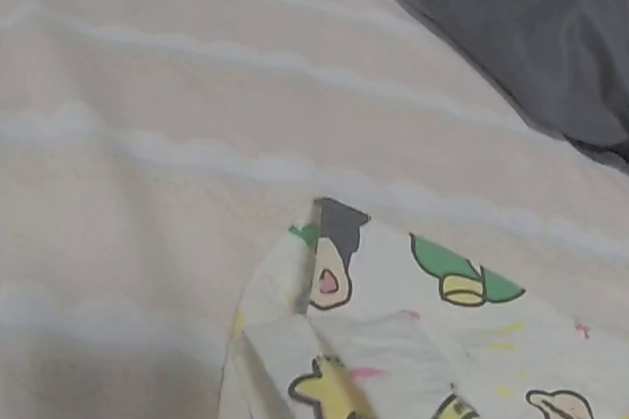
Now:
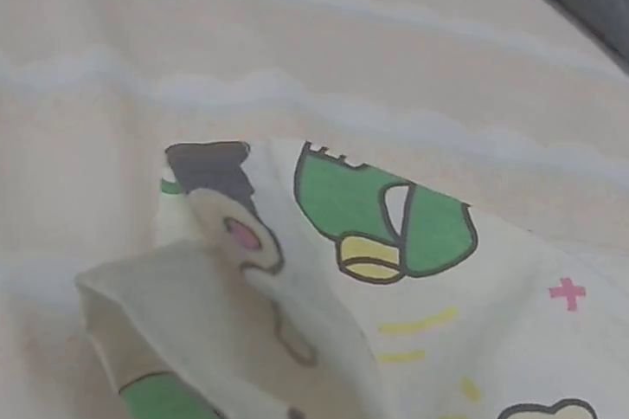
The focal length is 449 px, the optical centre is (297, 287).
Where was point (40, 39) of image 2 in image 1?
[10, 91]
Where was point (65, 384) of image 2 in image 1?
[41, 401]
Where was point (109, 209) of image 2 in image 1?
[75, 254]
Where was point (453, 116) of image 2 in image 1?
[368, 175]
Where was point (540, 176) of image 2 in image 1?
[440, 226]
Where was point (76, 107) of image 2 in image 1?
[45, 160]
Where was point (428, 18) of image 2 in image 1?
[355, 82]
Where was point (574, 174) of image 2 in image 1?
[472, 224]
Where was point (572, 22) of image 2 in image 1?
[487, 81]
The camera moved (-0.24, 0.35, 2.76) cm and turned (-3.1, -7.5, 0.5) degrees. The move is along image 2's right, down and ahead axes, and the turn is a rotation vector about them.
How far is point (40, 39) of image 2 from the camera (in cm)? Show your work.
Same point in image 1: (10, 91)
Lens distortion: too large to triangulate
Depth by eye ≈ 14.4 cm
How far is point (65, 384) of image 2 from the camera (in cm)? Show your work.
Same point in image 1: (41, 401)
Lens distortion: too large to triangulate
Depth by eye ≈ 9.4 cm
